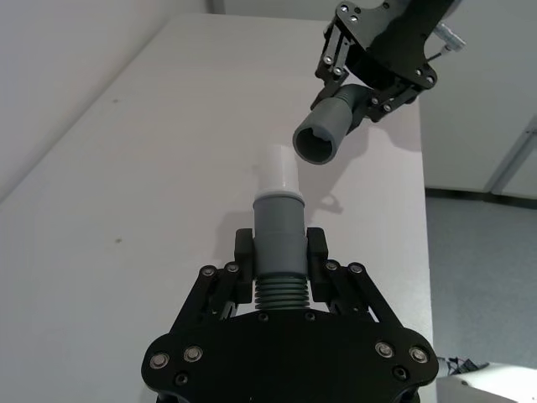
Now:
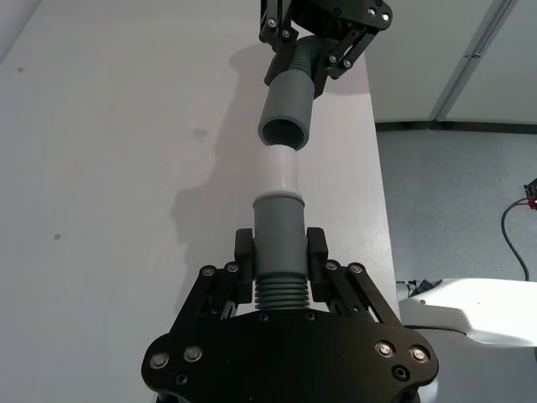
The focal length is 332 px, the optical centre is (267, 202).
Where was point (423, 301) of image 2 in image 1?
[464, 383]
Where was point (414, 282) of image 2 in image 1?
[456, 360]
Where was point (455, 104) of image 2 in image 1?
[512, 179]
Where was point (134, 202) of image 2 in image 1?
[189, 221]
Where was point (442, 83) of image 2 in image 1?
[500, 156]
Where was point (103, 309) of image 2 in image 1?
[146, 310]
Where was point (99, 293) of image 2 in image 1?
[145, 295]
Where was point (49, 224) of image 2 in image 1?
[114, 228]
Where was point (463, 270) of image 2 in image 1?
[516, 359]
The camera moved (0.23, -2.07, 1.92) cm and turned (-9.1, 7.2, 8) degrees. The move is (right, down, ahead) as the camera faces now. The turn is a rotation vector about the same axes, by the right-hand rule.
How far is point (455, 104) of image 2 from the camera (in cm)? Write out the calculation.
Match in image 1: (512, 179)
Lens distortion: small
With the camera's turn undone = (512, 179) rotated by (9.1, -7.2, -8) degrees = (450, 99)
Shift in x = 450 - 455 = -5 px, too small to triangulate
Estimated depth ≈ 108.7 cm
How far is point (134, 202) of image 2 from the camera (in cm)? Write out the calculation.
Match in image 1: (189, 221)
Lens distortion: small
With the camera's turn undone = (189, 221) rotated by (9.1, -7.2, -8) degrees = (143, 182)
Shift in y = 182 - 202 = -20 px
Pixels from centre = 182 - 202 = -20 px
Depth = (focal length * move down - pixels from centre * move ahead) / shift = (332 * (-2.07) - (-20) * 1.92) / (-20) = (-687.24 - (-38.4)) / (-20) = -648.84 / (-20) = 32.4 cm
